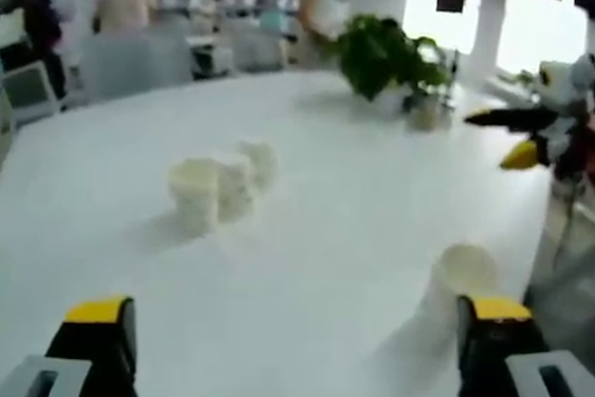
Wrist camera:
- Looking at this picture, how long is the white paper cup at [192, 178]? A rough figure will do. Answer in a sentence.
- In real life, the white paper cup at [192, 178] is about 10 cm long.
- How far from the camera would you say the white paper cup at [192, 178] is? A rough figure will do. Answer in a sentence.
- As far as I can tell, the white paper cup at [192, 178] is 35 cm from the camera.
